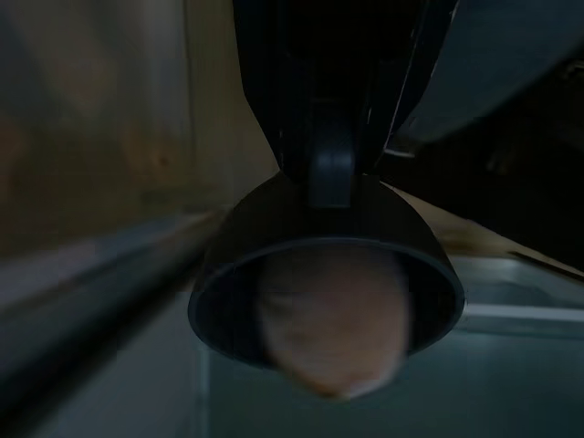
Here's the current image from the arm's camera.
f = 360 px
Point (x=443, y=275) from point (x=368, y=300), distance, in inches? I get 1.0 in.
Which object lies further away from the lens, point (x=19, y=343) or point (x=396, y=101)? Point (x=19, y=343), I'd say.
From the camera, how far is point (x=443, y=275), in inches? Approximately 4.0 in.
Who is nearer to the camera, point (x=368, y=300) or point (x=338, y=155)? Point (x=338, y=155) is closer.
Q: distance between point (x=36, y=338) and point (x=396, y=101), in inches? approx 8.4 in
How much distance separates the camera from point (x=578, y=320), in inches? Approximately 14.5 in.
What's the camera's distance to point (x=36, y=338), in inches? Roughly 7.4 in from the viewpoint.
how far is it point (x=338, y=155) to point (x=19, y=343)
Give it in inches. Estimated: 7.7 in.
